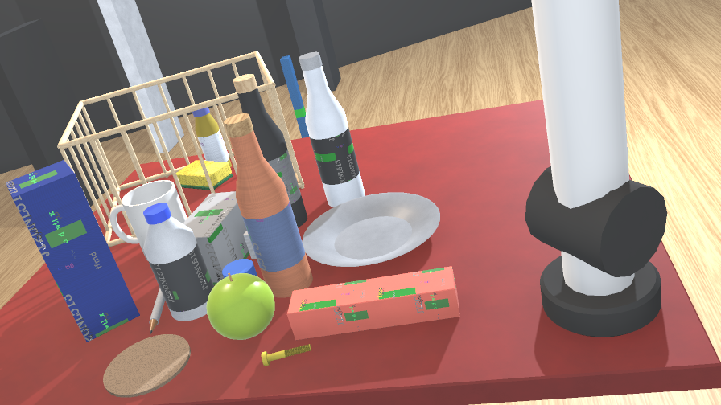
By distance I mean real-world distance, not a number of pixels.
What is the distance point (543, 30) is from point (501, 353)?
31.4 cm

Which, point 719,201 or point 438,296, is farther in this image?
point 719,201

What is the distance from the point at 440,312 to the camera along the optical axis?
2.405 ft

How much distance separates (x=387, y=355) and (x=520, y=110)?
2.146 ft

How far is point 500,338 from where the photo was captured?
2.265ft

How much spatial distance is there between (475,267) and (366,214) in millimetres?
218

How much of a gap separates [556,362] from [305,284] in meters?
0.332

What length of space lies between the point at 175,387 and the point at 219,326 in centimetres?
8.0

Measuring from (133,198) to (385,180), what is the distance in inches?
15.21

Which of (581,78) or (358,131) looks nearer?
(581,78)

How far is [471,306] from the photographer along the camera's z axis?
74.7 centimetres

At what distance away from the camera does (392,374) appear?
0.679m

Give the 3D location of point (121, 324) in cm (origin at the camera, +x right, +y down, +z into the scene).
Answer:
(-30.9, 15.7, 87.2)

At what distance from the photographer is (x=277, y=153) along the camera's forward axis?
950 millimetres

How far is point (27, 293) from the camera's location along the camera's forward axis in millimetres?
1009

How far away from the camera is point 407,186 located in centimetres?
104.2

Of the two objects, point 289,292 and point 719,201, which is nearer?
point 289,292

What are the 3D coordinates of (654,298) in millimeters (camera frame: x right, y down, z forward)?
(283, 93, 651)

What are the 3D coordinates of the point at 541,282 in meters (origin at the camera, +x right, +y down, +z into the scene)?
(0.188, 0.083, 0.704)

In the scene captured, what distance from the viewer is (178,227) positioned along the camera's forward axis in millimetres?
816

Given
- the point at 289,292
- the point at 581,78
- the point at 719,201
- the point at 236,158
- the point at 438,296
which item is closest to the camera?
the point at 581,78

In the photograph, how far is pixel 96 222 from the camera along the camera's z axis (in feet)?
2.686

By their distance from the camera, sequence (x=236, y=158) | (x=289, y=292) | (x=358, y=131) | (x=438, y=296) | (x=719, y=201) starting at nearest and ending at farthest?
1. (x=438, y=296)
2. (x=236, y=158)
3. (x=289, y=292)
4. (x=358, y=131)
5. (x=719, y=201)
